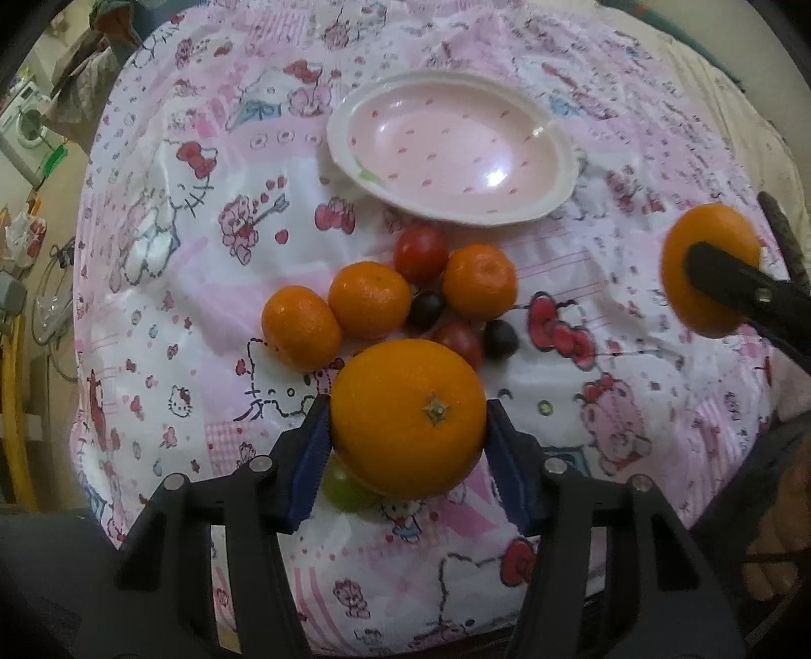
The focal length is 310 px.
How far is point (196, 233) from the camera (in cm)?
16.4
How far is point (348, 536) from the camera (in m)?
0.13
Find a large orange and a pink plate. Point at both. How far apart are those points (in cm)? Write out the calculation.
Large orange: pixel (406, 408), depth ≈ 9.3 cm
Pink plate: pixel (443, 145), depth ≈ 22.9 cm
Offset across the image ≈ 17.9 cm
Depth offset = 22.9 - 9.3 = 13.6 cm
Total distance = √(offset across the image² + depth offset²) = √(17.9² + 13.6²) = 22.5 cm
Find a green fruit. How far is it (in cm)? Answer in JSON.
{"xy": [342, 490], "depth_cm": 12.7}
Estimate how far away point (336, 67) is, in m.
0.24
